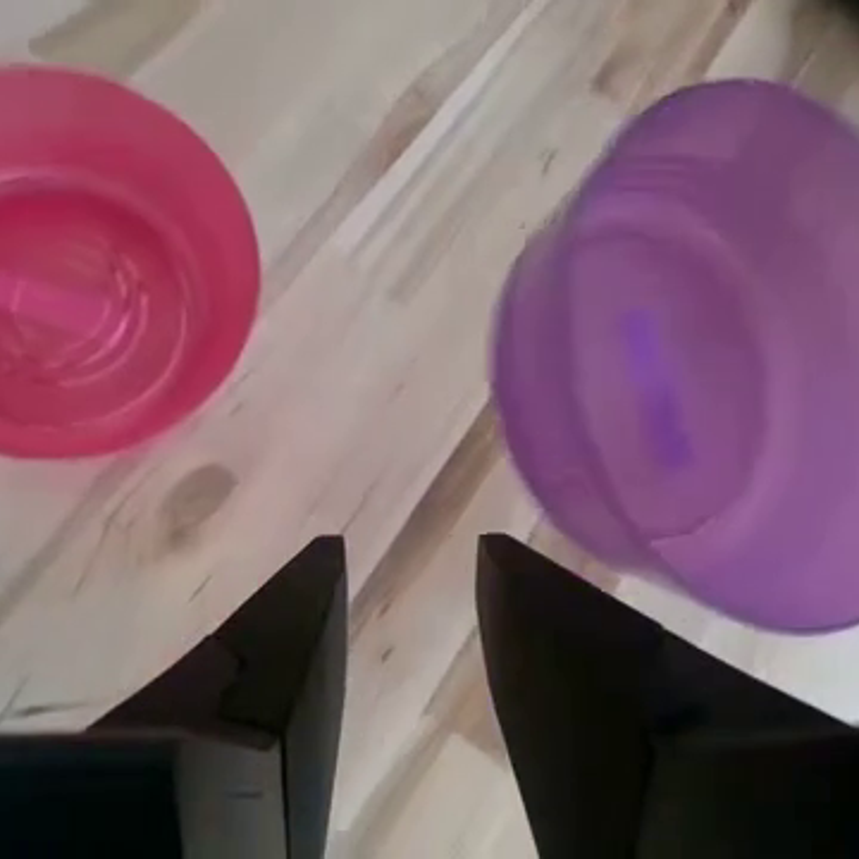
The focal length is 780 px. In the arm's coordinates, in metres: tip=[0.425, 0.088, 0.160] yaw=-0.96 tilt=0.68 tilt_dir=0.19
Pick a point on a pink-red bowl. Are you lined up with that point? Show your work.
Pink-red bowl: pixel (39, 254)
Going straight down, the gripper lands at: (230, 609)
Gap right in the picture ≈ -0.071 m
Gap up in the picture ≈ 0.115 m
Picture right, in the arm's axes = (cos(yaw), sin(yaw)) = (cos(-0.96), sin(-0.96)) = (0.574, -0.819)
Picture up, in the arm's axes = (-sin(yaw), cos(yaw)) = (0.819, 0.574)
Move = gap right × picture right + gap up × picture up = -0.071 × (0.574, -0.819) + 0.115 × (0.819, 0.574) = (0.053, 0.124) m
Goal = tip + move = (0.425, 0.088) + (0.053, 0.124) = (0.478, 0.212) m
Distance to move = √(0.053² + 0.124²) = 0.135 m
Lined up (within 0.02 m)? 0.135 ≥ 0.02, so no
